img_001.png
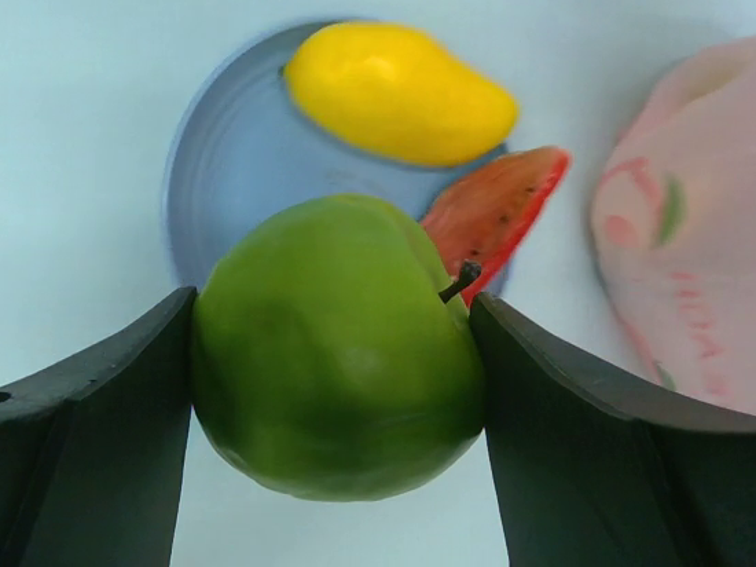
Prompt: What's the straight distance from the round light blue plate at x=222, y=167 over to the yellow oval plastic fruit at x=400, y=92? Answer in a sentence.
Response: The yellow oval plastic fruit at x=400, y=92 lies at a distance from the round light blue plate at x=222, y=167 of about 94 mm.

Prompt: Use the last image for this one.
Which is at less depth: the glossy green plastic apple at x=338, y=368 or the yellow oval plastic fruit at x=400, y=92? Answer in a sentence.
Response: Of the glossy green plastic apple at x=338, y=368 and the yellow oval plastic fruit at x=400, y=92, the shallower in depth is the glossy green plastic apple.

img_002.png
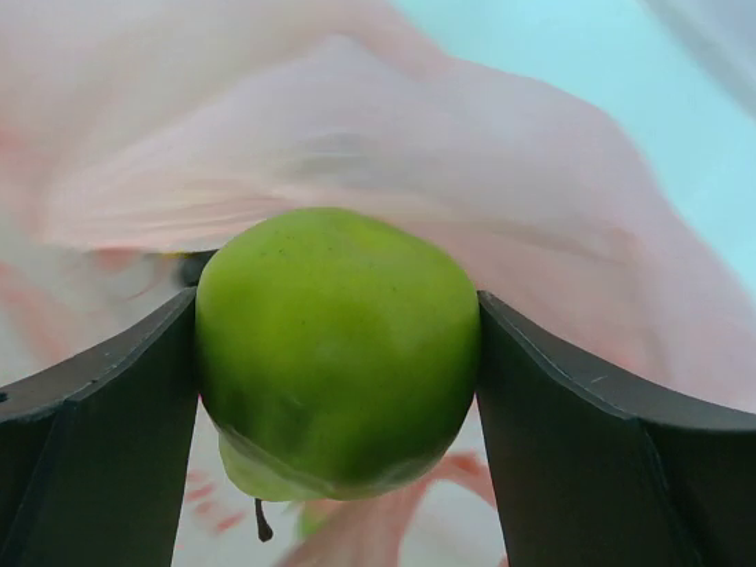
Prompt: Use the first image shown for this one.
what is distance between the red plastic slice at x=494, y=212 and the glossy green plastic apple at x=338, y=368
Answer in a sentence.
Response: Between the red plastic slice at x=494, y=212 and the glossy green plastic apple at x=338, y=368, the distance is 182 mm.

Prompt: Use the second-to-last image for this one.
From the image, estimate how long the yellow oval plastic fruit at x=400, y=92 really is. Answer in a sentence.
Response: The physical length of the yellow oval plastic fruit at x=400, y=92 comes to roughly 105 mm.

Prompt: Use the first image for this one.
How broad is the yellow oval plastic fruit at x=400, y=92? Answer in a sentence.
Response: The yellow oval plastic fruit at x=400, y=92 is roughly 62 mm across.

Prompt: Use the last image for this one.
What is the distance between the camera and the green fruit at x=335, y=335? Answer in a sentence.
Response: The green fruit at x=335, y=335 sits 109 mm from the camera.

